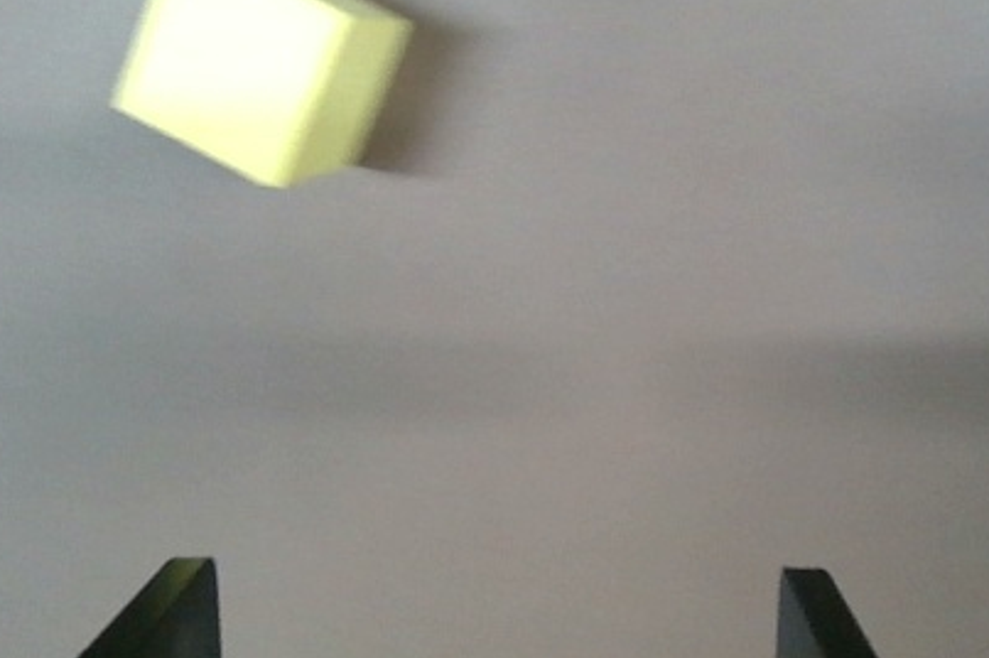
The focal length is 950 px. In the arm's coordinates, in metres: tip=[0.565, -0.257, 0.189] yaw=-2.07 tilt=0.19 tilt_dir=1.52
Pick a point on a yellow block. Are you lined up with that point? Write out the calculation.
Yellow block: at (261, 62)
Where the gripper would land: (621, 332)
Error right in the image: about -0.104 m
Error up in the image: about 0.101 m
Image right, in the arm's axes = (cos(yaw), sin(yaw)) = (cos(-2.07), sin(-2.07)) = (-0.479, -0.878)
Image up, in the arm's axes = (-sin(yaw), cos(yaw)) = (0.878, -0.479)
Move = error right * image right + error up * image up = -0.104 * (-0.479, -0.878) + 0.101 * (0.878, -0.479) = (0.138, 0.043) m
New position = tip + move = (0.565, -0.257) + (0.138, 0.043) = (0.703, -0.214) m
Length of the move = sqrt(0.138^2 + 0.043^2) = 0.145 m
Lined up (within 0.02 m)? 0.145 >= 0.02, so no
